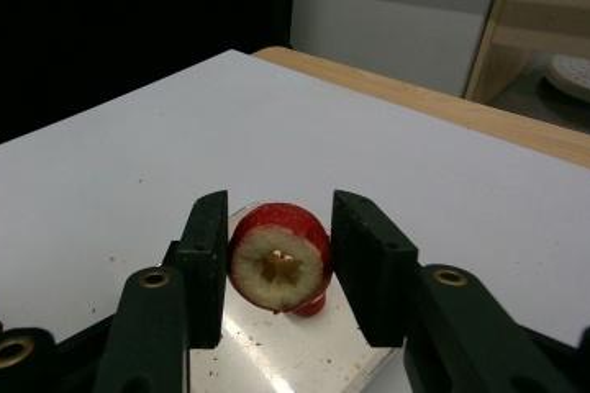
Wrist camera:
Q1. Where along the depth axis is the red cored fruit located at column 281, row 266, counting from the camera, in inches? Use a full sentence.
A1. From the viewpoint of this photo, the red cored fruit located at column 281, row 266 is 3.3 inches away.

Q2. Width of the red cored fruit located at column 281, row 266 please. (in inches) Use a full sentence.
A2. The real width of the red cored fruit located at column 281, row 266 is roughly 0.9 inches.

